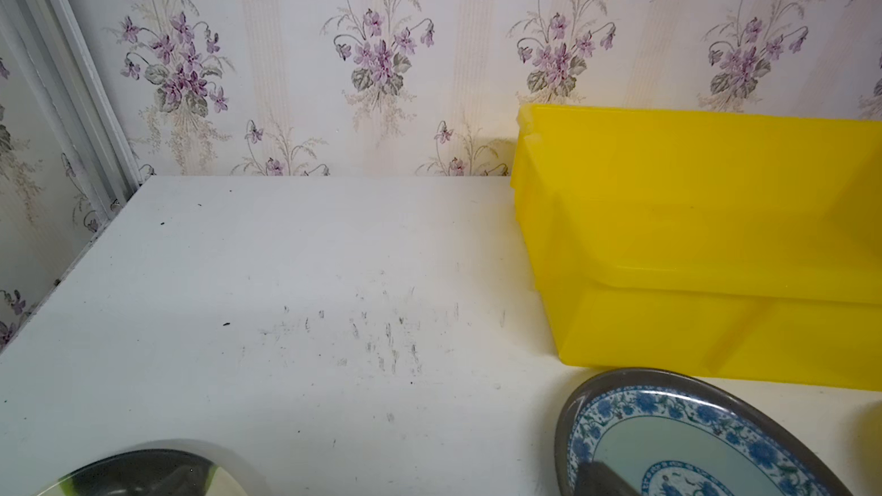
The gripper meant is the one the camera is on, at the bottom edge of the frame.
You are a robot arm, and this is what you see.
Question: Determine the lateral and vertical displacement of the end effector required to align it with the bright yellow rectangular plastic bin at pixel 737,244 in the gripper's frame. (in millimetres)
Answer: right by 343 millimetres / down by 61 millimetres

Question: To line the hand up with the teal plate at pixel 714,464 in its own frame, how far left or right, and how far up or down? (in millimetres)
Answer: right by 188 millimetres / down by 106 millimetres

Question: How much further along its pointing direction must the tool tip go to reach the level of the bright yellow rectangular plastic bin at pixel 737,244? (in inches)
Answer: 10.9 inches

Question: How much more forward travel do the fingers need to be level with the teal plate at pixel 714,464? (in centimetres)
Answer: 8.5 centimetres

